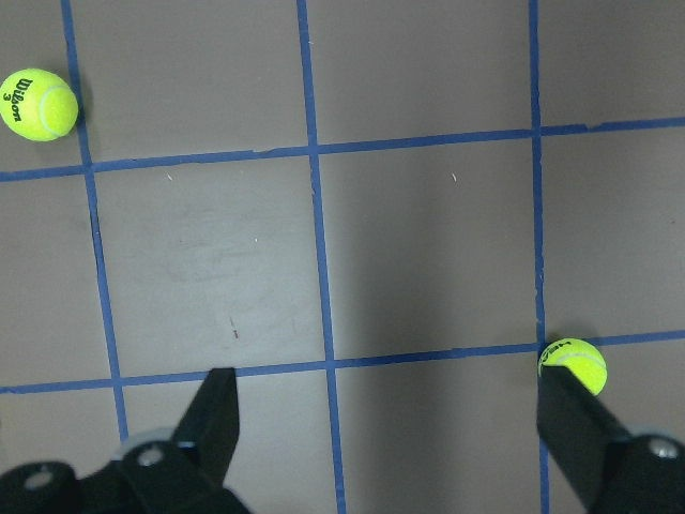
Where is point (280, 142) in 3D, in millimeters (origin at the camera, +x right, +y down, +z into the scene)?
(-74, -119, 529)

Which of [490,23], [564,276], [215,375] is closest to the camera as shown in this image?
[215,375]

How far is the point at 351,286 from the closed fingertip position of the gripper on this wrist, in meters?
0.390

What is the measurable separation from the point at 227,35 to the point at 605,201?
0.439m

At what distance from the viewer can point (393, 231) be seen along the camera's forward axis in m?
0.544

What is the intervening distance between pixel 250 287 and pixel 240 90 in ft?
0.684

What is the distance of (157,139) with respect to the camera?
0.525 meters

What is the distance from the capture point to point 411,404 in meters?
0.568

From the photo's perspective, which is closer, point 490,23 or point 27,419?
point 490,23

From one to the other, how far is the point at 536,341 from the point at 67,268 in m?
0.521

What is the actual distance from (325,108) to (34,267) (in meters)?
0.356

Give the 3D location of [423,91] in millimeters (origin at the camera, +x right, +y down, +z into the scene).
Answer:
(76, -172, 527)

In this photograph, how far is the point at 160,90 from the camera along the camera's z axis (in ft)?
1.702

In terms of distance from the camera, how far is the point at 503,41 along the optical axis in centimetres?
52.3

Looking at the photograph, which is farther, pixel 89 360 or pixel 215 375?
pixel 89 360

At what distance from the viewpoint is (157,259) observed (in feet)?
1.771

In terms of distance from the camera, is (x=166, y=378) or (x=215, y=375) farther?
(x=166, y=378)

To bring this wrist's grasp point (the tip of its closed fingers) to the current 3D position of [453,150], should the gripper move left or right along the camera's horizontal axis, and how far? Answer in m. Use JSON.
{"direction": "right", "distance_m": 0.098}

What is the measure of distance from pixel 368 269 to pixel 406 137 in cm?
14.7

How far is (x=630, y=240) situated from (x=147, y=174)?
1.739ft

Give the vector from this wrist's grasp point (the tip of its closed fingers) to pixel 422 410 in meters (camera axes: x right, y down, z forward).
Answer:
(0.069, 0.138, 0.410)

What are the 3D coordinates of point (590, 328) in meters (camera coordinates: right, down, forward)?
(0.269, 0.082, 0.563)

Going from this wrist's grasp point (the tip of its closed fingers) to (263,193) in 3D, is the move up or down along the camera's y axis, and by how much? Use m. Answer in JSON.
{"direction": "up", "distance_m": 0.105}

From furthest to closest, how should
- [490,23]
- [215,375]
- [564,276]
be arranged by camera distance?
1. [564,276]
2. [490,23]
3. [215,375]

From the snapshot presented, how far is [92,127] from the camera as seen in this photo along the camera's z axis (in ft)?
1.710

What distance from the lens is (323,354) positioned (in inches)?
21.97

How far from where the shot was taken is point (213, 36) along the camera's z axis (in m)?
0.514
